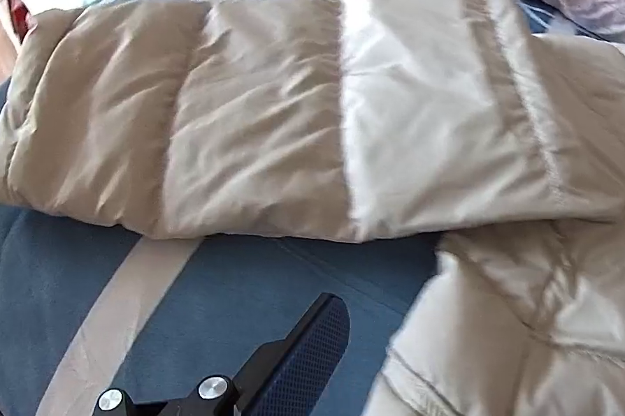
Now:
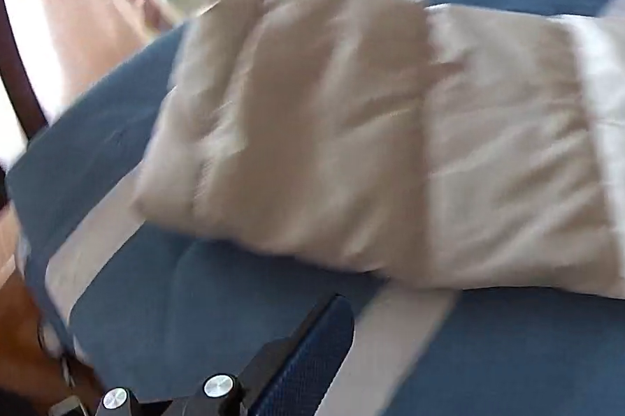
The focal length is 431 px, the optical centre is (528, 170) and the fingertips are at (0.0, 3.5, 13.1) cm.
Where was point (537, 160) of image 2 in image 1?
[267, 112]
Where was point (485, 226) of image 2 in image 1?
[205, 174]
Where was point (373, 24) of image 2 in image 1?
[148, 22]
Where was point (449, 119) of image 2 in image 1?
[198, 89]
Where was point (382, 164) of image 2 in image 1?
[128, 130]
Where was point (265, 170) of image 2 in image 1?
[50, 146]
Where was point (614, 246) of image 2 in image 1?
[341, 187]
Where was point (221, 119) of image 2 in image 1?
[28, 112]
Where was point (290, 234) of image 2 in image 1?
[60, 195]
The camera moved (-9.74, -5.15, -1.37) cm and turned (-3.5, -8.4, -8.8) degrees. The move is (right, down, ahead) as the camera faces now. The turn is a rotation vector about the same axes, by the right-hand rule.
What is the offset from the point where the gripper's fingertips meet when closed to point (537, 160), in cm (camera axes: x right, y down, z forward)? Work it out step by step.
Match in image 1: (267, 112)
Lens distortion: too large to triangulate
Estimated depth ≈ 20.6 cm
Right of the camera = (x − centre x) × depth / focal length = (537 − 528) × 20.6 / 431 = 0.4 cm
Down from the camera = (y − centre y) × depth / focal length = (160 − 170) × 20.6 / 431 = -0.5 cm
From the fingertips = (right, down, depth) − fingertips = (0.4, -0.5, 20.6) − (0.0, 3.5, 13.1) = (0.4, -4.0, 7.5) cm
Between the fingers? no
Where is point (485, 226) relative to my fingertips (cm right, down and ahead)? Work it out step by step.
Match in image 1: (205, 174)
Lens distortion: too large to triangulate
Estimated depth ≈ 18.1 cm
Right of the camera = (x − centre x) × depth / focal length = (485 − 528) × 18.1 / 431 = -1.8 cm
Down from the camera = (y − centre y) × depth / focal length = (226 − 170) × 18.1 / 431 = 2.4 cm
From the fingertips = (right, down, depth) − fingertips = (-1.8, 2.4, 18.1) − (0.0, 3.5, 13.1) = (-1.8, -1.1, 5.0) cm
Between the fingers? no
